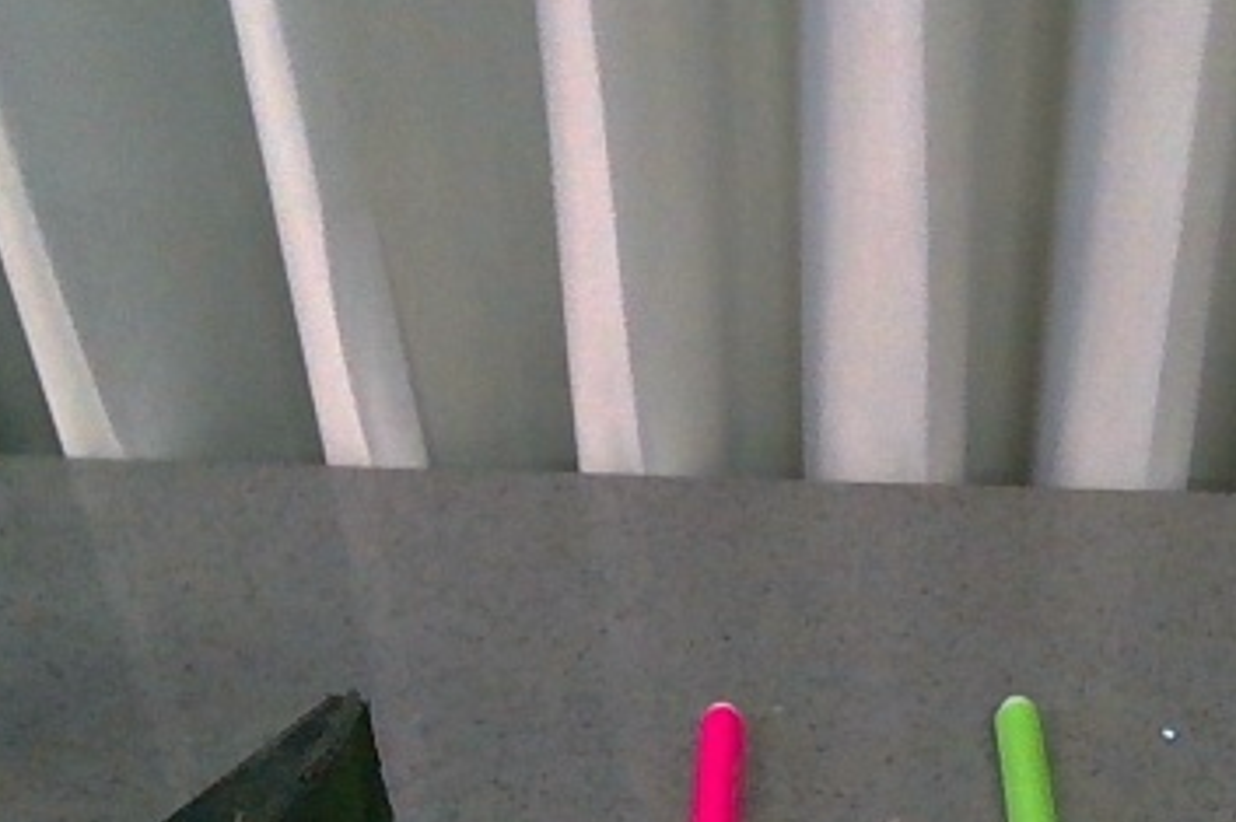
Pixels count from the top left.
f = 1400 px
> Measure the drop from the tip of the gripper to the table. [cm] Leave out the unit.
27
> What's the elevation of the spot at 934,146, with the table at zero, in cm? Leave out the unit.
17
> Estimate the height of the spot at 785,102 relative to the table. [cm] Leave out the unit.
17
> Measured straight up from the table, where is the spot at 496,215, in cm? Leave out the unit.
12
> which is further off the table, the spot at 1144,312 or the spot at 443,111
spot at 443,111
